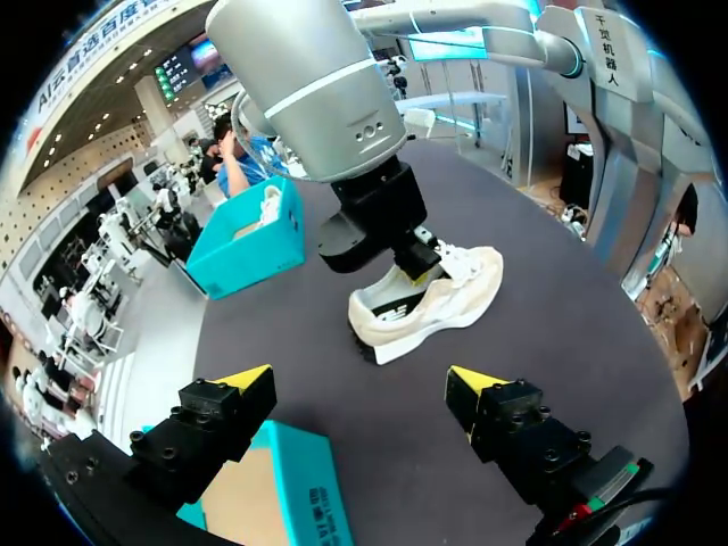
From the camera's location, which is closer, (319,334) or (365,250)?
(365,250)

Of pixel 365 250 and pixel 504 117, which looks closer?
pixel 365 250

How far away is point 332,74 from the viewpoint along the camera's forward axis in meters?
0.11

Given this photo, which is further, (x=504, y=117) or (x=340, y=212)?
(x=504, y=117)

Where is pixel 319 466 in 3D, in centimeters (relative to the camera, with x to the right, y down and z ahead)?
(-5.3, 23.6, 23.1)

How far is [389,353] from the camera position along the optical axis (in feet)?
1.16

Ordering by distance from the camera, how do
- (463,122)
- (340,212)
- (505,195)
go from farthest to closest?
(463,122)
(505,195)
(340,212)

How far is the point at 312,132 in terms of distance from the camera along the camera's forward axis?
0.455ft

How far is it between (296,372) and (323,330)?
9.5 cm

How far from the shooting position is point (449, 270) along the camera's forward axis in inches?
12.88

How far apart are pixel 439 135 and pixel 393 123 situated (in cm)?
389.5

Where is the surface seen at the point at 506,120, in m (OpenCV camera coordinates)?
(1.567, -1.715, 1.822)

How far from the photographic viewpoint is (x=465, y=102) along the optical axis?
1.73 m

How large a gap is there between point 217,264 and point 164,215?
18.511 feet

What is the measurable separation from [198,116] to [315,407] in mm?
7832

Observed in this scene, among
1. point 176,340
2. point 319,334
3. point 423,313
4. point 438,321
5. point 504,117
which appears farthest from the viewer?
point 504,117

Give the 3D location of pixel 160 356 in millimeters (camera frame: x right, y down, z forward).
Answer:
(-915, 355, 770)

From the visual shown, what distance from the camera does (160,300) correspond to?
902 mm

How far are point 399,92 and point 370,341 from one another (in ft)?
17.96

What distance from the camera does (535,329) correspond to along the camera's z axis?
318 millimetres

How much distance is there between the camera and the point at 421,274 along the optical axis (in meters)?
0.29

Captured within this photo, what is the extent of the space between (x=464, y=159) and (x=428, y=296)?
711 millimetres

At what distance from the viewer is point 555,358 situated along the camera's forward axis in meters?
0.27
